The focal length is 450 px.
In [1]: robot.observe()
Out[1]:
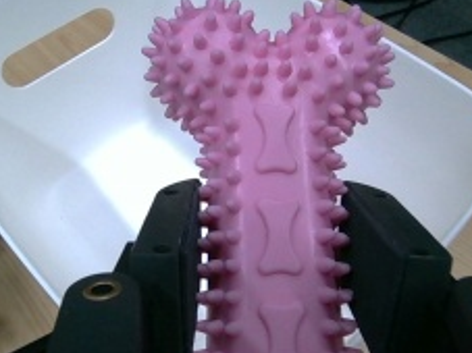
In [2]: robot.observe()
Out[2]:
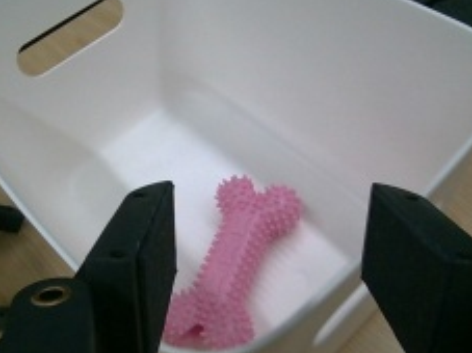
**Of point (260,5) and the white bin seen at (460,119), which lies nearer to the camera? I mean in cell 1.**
The white bin seen at (460,119) is closest.

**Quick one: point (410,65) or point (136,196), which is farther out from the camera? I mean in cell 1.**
Point (136,196) is deeper.

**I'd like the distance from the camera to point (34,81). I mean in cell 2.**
Maybe 30.8 centimetres.

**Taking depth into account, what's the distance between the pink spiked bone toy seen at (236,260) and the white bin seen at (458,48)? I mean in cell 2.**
The distance is about 15.4 centimetres.

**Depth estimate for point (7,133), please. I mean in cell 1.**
30.1 centimetres, roughly.

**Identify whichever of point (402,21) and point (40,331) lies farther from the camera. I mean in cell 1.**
I think point (402,21).

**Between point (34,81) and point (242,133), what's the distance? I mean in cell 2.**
It's about 15.3 centimetres.

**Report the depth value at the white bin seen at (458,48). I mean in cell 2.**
Estimated at 20.0 centimetres.

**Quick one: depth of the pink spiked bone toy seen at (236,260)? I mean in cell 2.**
Looks like 25.9 centimetres.

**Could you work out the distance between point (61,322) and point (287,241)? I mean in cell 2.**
Around 24.9 centimetres.

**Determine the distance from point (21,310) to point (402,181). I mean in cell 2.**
I get 25.6 centimetres.

